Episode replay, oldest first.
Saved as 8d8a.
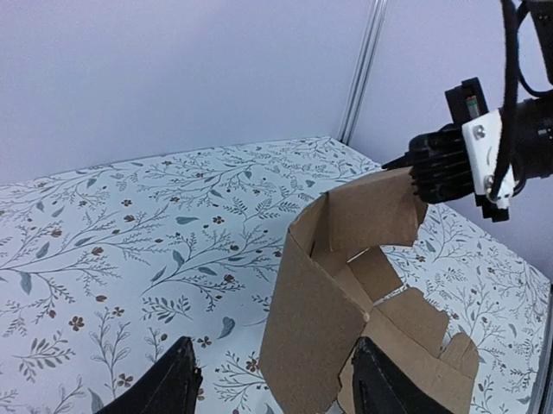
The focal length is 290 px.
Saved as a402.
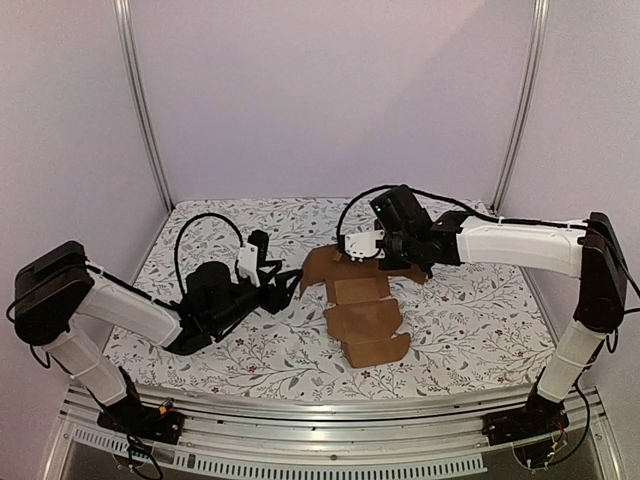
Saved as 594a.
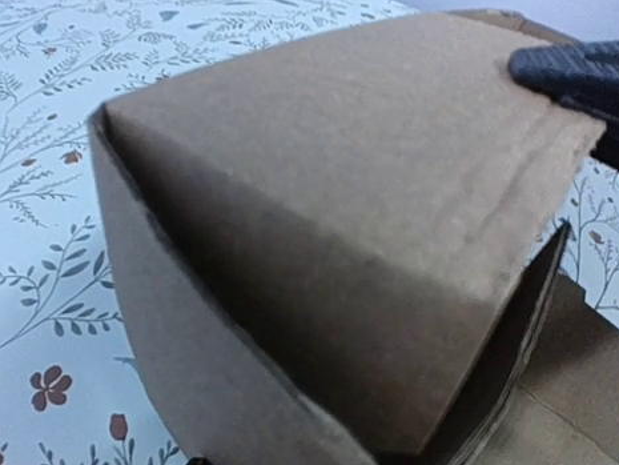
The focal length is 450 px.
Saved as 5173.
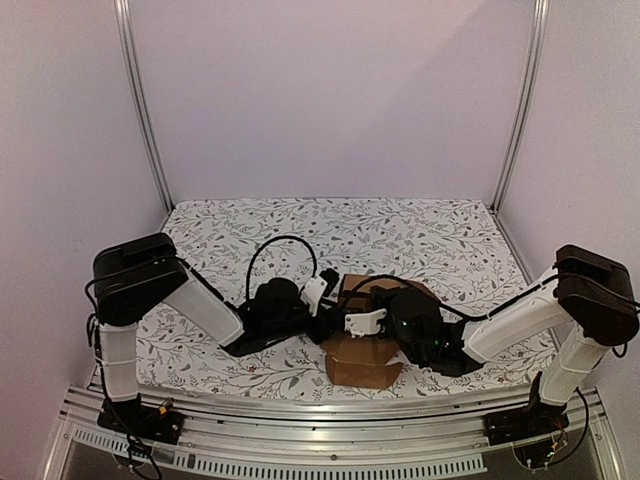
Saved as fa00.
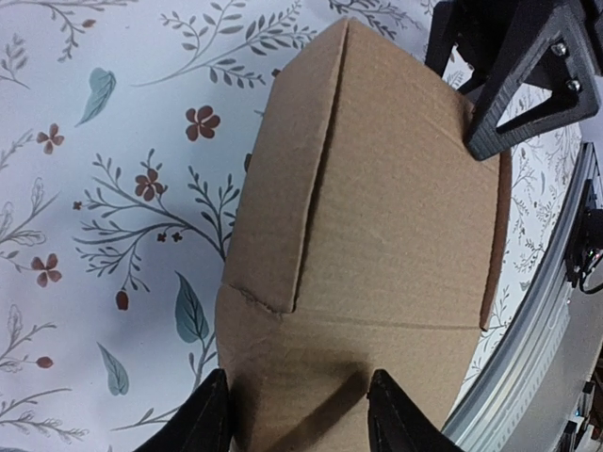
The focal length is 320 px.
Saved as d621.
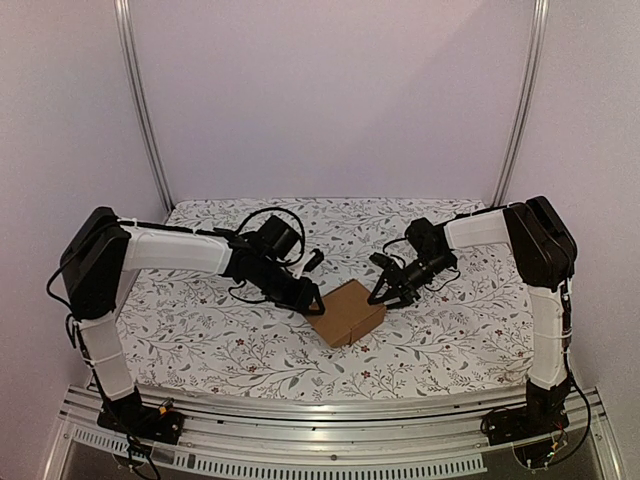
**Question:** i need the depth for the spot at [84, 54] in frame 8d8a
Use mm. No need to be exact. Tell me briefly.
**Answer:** About 363 millimetres from the camera.

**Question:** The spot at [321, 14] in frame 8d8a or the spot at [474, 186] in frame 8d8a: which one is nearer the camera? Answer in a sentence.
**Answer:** The nearer one is the spot at [474, 186] in frame 8d8a.

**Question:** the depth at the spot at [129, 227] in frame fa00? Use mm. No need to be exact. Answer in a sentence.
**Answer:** I'd say 120 millimetres.

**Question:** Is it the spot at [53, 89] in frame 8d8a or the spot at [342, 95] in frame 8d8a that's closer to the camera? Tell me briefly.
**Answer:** Closer: the spot at [53, 89] in frame 8d8a

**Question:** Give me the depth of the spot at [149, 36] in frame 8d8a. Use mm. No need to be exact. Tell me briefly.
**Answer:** Approximately 416 millimetres.

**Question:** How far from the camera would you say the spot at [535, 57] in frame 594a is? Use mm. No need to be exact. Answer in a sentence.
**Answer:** That's 75 millimetres.

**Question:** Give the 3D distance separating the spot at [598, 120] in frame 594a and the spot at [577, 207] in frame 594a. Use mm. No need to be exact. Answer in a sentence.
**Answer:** They're about 242 millimetres apart.

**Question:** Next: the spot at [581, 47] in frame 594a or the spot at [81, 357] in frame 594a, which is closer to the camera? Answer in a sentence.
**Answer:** The spot at [581, 47] in frame 594a is nearer the lens.

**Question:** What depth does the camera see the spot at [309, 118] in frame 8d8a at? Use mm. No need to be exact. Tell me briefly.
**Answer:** Around 758 millimetres.

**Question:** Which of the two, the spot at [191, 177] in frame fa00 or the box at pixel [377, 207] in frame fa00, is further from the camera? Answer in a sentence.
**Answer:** That would be the spot at [191, 177] in frame fa00.

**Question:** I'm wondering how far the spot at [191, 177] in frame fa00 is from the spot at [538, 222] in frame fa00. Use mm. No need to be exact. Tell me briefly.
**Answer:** Around 337 millimetres.

